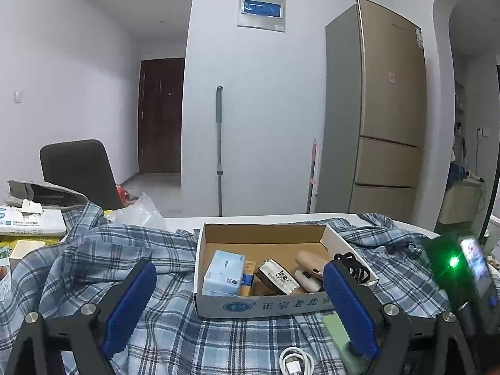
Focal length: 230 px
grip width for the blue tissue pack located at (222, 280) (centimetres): 4.2
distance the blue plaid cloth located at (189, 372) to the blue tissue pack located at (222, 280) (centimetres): 11.1
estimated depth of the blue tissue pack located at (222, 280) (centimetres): 24.6
